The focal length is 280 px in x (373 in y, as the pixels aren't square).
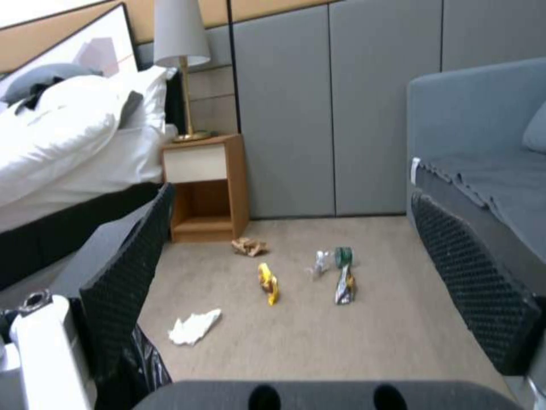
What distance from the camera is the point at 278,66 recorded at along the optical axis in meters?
1.58

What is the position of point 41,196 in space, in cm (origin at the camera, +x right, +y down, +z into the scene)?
(-76.8, -2.0, 91.8)

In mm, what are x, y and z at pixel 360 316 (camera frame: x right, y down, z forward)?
(276, 266, 878)

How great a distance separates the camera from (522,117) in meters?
1.21

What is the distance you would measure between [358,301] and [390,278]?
186 mm

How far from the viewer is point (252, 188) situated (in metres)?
1.77

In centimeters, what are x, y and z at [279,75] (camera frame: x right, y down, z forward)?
(3.6, -55.6, 159.4)

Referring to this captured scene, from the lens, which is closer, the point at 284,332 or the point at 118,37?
the point at 284,332

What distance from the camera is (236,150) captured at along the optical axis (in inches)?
61.71

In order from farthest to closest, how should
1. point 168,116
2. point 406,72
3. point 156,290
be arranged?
point 168,116 → point 406,72 → point 156,290

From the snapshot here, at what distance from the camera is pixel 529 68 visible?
1.19m

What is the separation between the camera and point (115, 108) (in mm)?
1271

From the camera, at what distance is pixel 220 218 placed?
5.418 ft

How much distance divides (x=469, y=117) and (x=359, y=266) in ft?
2.41

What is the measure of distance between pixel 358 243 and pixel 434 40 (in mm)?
867

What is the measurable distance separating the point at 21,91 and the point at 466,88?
2.11 meters

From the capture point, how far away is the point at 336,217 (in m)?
1.70

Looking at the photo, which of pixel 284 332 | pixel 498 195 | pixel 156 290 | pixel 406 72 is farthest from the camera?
pixel 406 72

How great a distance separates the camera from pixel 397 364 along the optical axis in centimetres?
70.4

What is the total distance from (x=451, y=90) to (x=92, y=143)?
5.118 feet

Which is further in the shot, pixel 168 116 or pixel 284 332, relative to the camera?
pixel 168 116

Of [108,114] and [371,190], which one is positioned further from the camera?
[371,190]

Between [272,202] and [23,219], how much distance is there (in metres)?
1.19
